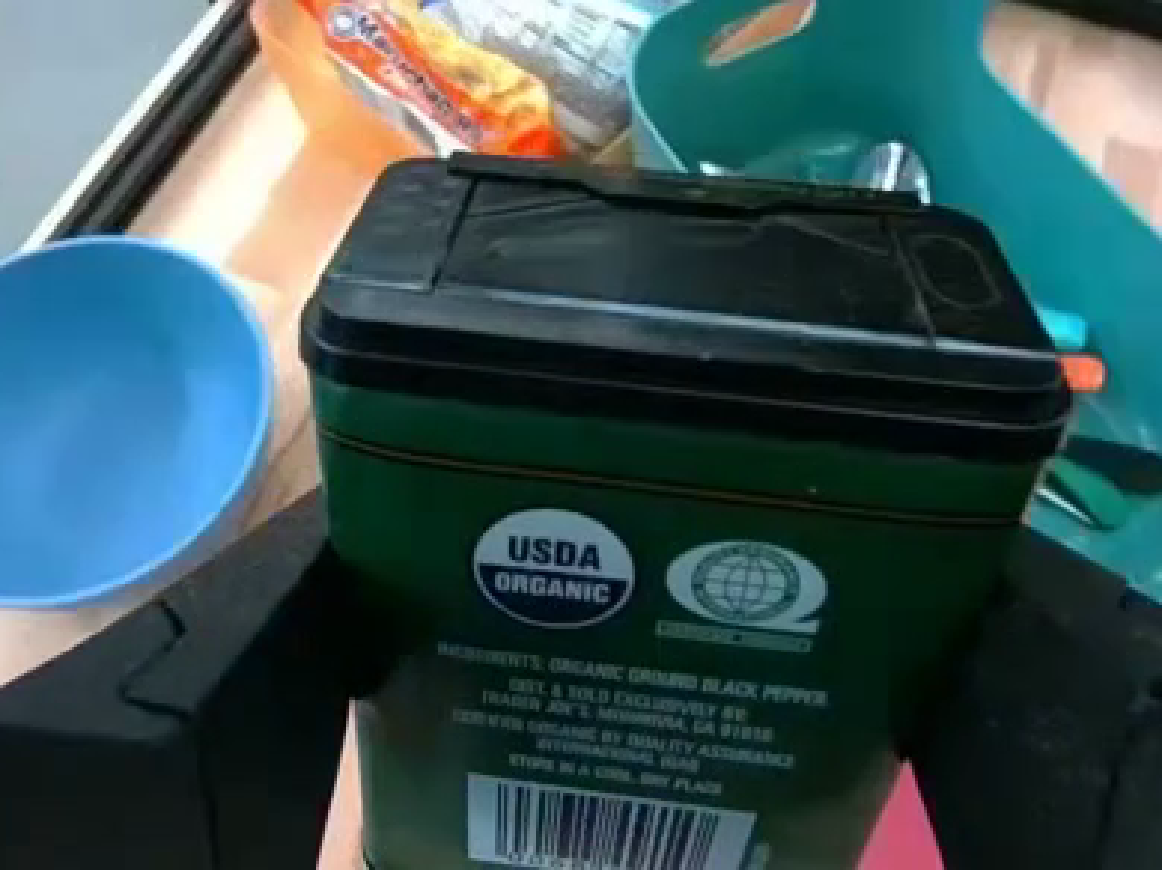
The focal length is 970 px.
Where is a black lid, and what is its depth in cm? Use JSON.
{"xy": [671, 394], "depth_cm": 6.7}
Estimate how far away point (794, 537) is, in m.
0.073
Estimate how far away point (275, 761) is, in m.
0.071
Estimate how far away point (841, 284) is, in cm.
7.3
